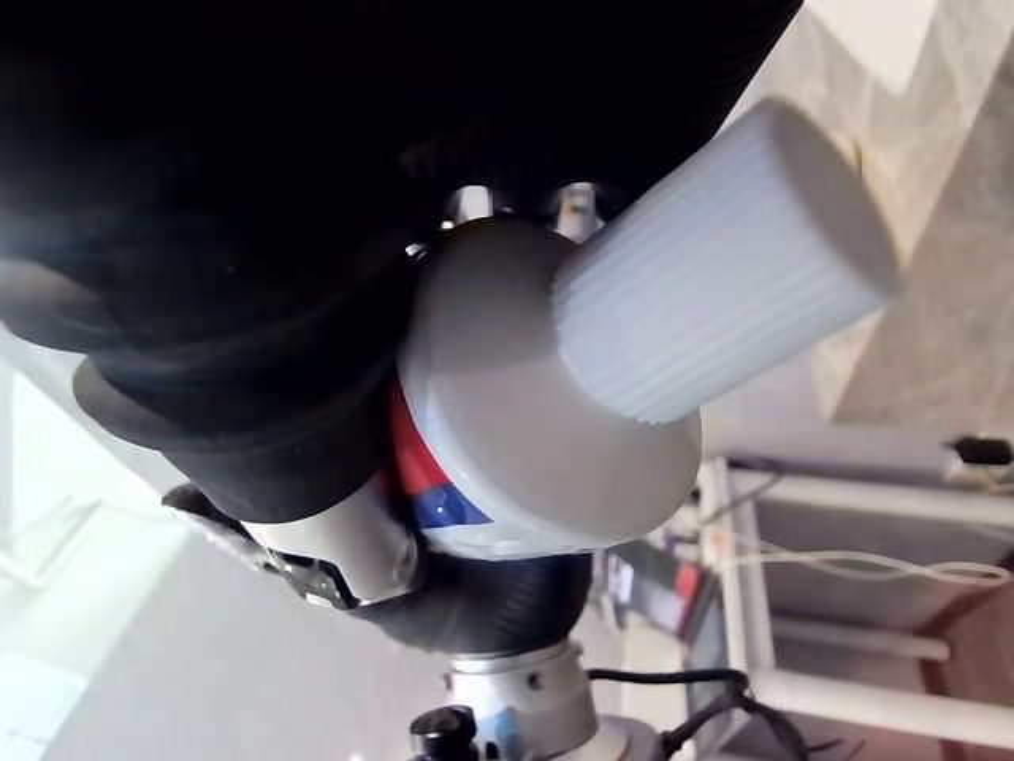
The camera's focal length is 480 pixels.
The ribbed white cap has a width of 3.8 centimetres.
